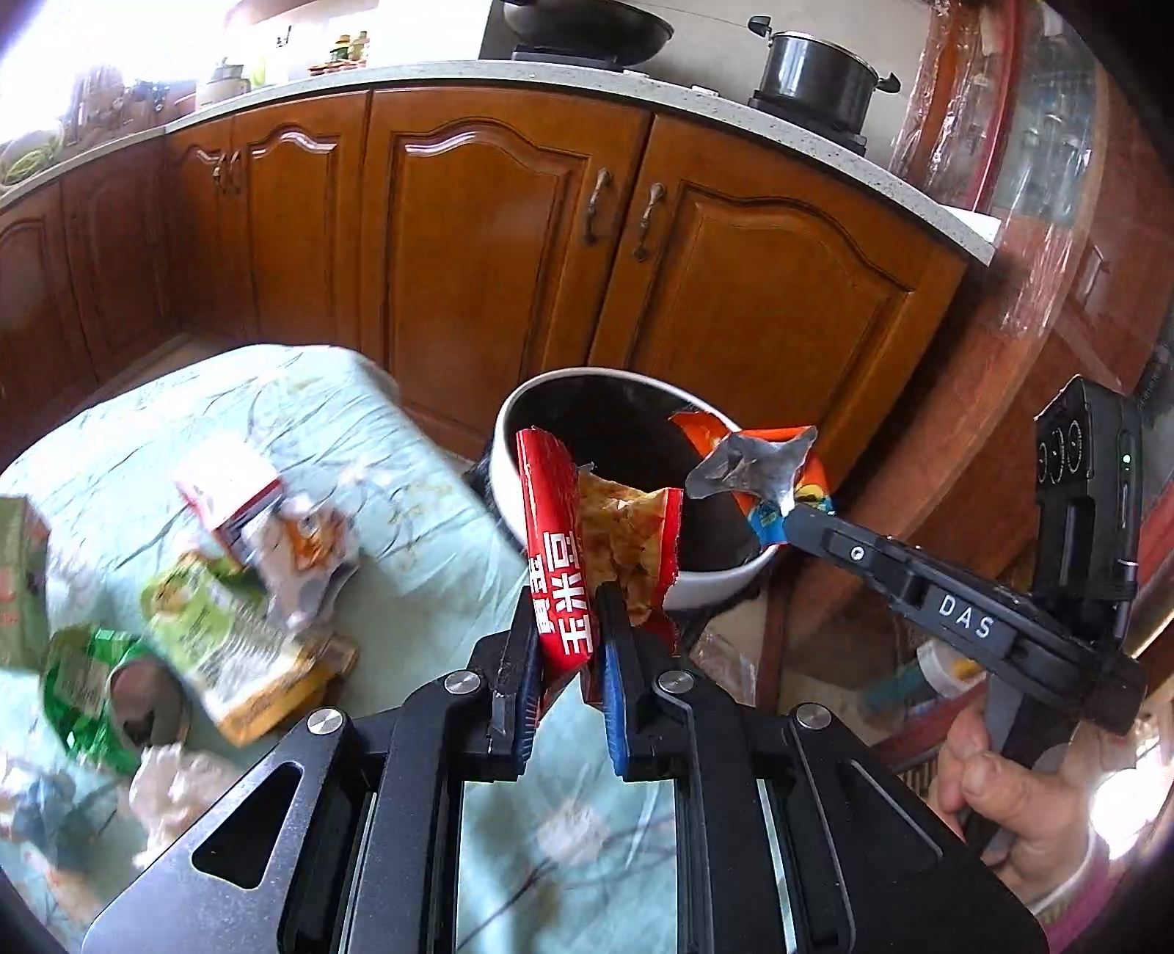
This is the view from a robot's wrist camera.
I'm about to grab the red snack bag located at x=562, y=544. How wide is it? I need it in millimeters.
12 millimeters
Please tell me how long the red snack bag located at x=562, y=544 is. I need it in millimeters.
58 millimeters
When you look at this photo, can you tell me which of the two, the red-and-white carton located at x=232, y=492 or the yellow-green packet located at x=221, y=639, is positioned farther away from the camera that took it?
the red-and-white carton
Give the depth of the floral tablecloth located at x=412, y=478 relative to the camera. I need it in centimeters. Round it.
27 centimeters
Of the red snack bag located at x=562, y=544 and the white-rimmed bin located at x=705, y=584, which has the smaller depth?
the red snack bag
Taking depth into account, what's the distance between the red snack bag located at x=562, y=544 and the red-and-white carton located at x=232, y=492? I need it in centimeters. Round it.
19 centimeters
